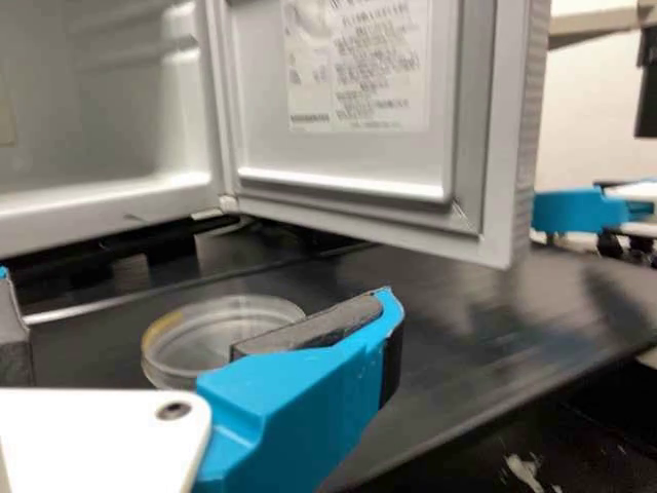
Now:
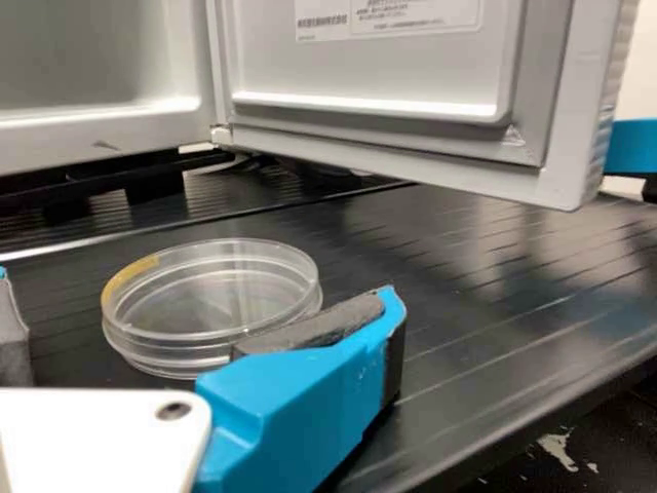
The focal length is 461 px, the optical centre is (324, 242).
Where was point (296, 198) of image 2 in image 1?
[293, 257]
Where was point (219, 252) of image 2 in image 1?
[227, 306]
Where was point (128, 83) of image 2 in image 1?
[148, 161]
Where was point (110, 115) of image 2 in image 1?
[136, 192]
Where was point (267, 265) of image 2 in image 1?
[266, 317]
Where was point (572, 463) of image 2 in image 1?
[539, 486]
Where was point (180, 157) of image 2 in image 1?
[193, 223]
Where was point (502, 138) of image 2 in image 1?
[449, 212]
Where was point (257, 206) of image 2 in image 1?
[259, 265]
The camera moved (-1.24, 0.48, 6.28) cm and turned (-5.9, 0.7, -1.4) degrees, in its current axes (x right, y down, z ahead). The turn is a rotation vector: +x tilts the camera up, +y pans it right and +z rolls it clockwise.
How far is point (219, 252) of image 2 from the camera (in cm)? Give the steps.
In image 1: (227, 306)
Lens distortion: small
With the camera's turn undone = (227, 306) rotated by (5.9, -0.7, 1.4) degrees = (221, 256)
Disparity in y = 256 - 252 = 4 px, too small to triangulate
Depth ≈ 25.1 cm
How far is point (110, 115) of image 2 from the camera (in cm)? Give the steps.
In image 1: (136, 192)
Lens distortion: small
With the camera's turn undone = (136, 192) rotated by (5.9, -0.7, 1.4) degrees = (128, 138)
Disparity in y = 138 - 115 = 23 px
Pixels from centre = 138 - 242 = -104 px
Depth = (focal length × move down - pixels from centre × move ahead) / disparity = (461 × 0.48 - (-104) × 6.28) / 23 = (221.28 - (-653.12)) / 23 = 874.4 / 23 = 38.0 cm
